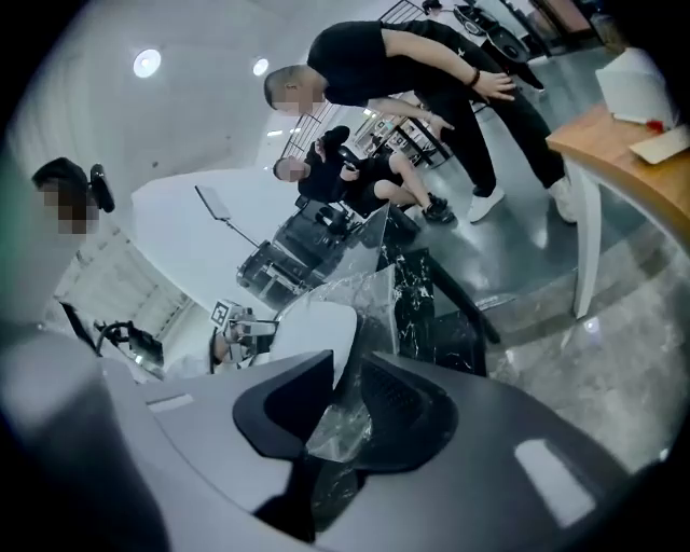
Tell me which of the surface at column 302, row 167 and the surface at column 431, row 167 sits nearer to the lens.
(a) the surface at column 431, row 167 (b) the surface at column 302, row 167
=> (b) the surface at column 302, row 167
Report the depth value at the surface at column 283, row 276.
(a) 112 centimeters (b) 65 centimeters (c) 38 centimeters
=> (b) 65 centimeters
Distance of the surface at column 266, row 254 from the lens?
(a) 78 centimeters (b) 166 centimeters (c) 37 centimeters
=> (b) 166 centimeters
please estimate depth for the surface at column 291, row 267
(a) 110 centimeters (b) 67 centimeters (c) 181 centimeters
=> (c) 181 centimeters
How far does the camera sit from the surface at column 314, row 212?
(a) 454 centimeters (b) 252 centimeters
=> (b) 252 centimeters
What's the camera's distance to the surface at column 299, row 171?
(a) 52 centimeters (b) 103 centimeters
=> (b) 103 centimeters
